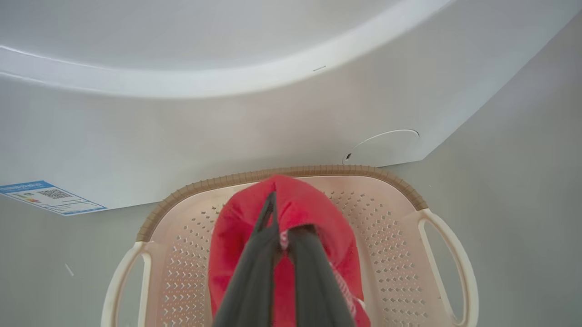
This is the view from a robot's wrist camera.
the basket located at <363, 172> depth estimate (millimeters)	267
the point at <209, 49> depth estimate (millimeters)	184
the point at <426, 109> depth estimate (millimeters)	248
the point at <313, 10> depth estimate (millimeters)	166
